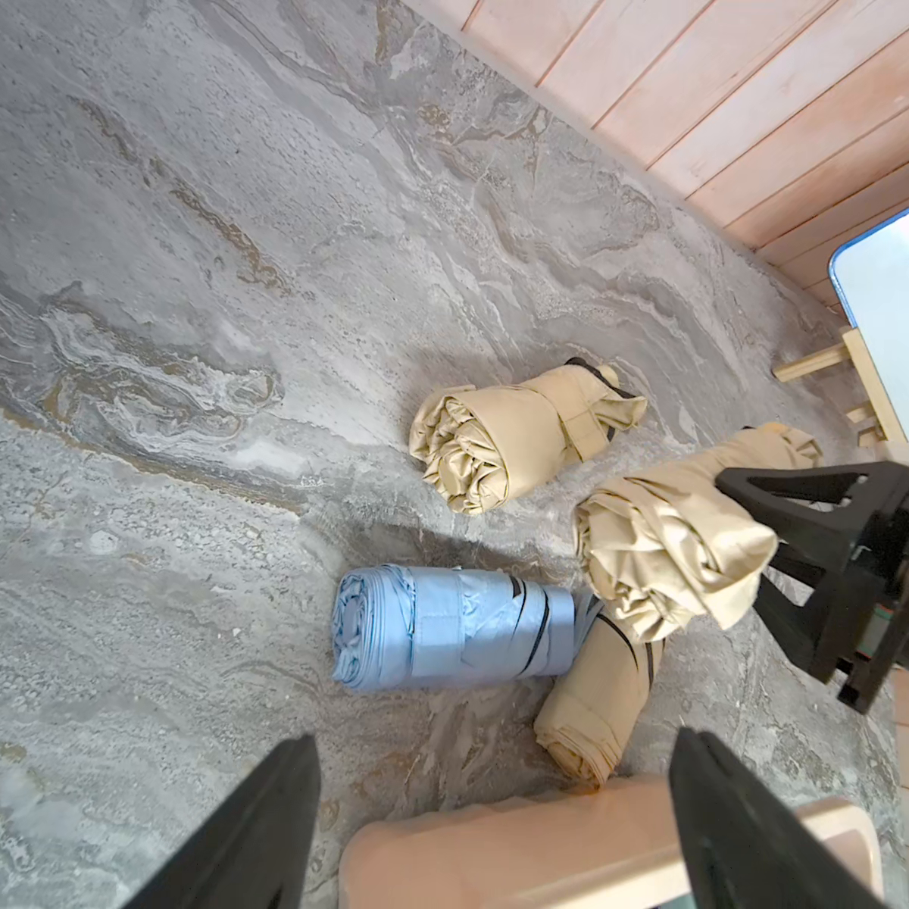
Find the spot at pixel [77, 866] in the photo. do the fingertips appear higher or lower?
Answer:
Higher
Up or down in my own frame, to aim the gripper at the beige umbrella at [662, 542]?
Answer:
Down
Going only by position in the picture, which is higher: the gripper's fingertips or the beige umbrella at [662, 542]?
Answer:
The beige umbrella at [662, 542]
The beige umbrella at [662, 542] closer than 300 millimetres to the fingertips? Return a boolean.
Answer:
True
